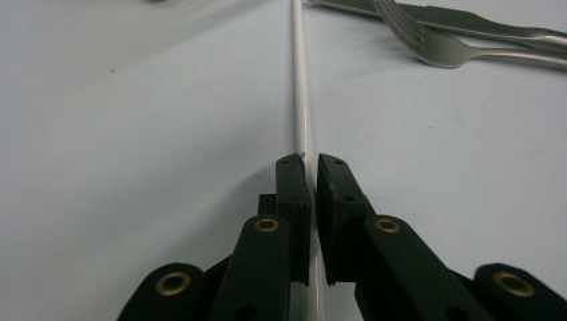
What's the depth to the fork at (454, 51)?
14.7 cm
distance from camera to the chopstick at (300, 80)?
13.7 cm
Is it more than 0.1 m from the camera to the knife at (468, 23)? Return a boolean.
True
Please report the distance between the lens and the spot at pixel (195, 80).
13.6 cm
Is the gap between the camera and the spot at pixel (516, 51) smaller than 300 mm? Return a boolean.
True
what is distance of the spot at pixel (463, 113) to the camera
13.6 cm
